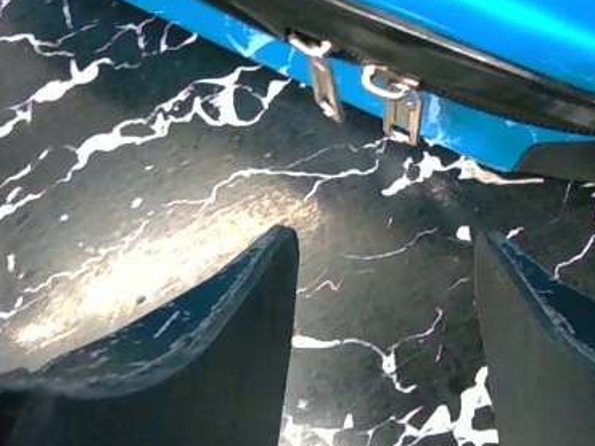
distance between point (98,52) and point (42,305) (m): 0.109
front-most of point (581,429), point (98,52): point (581,429)
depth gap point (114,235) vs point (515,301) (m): 0.171
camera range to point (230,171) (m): 0.265
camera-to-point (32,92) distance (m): 0.286
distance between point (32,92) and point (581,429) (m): 0.275
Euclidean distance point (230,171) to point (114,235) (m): 0.053
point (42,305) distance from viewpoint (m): 0.267
